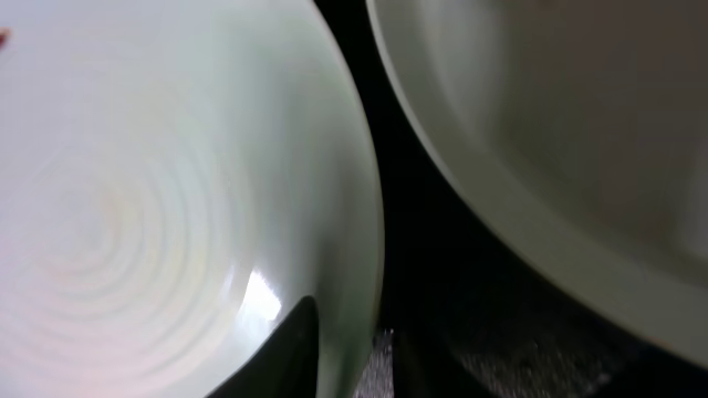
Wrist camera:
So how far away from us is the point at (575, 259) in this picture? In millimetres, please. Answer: approx. 75 mm
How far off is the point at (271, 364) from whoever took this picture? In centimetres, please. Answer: approx. 6.1 cm
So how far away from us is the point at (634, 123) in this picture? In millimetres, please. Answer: approx. 83 mm
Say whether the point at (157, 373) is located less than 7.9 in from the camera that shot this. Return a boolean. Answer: true
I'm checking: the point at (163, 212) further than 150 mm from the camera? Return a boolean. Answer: false
